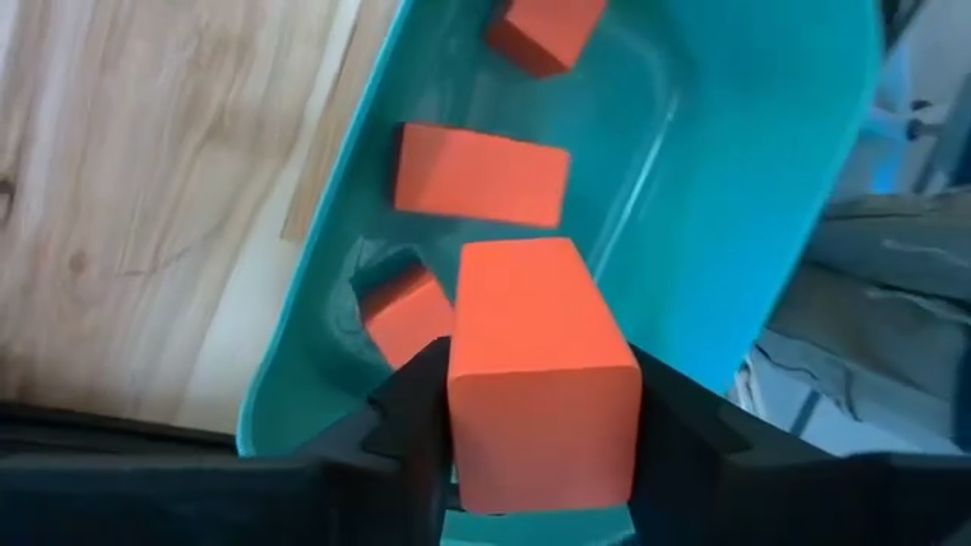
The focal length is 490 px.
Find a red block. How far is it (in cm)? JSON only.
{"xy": [540, 32], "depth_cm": 16.7}
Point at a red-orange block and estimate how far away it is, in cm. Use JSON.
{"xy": [543, 372], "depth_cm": 7.5}
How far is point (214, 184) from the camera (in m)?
0.18
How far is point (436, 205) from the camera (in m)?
0.17
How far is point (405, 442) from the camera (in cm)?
6.2
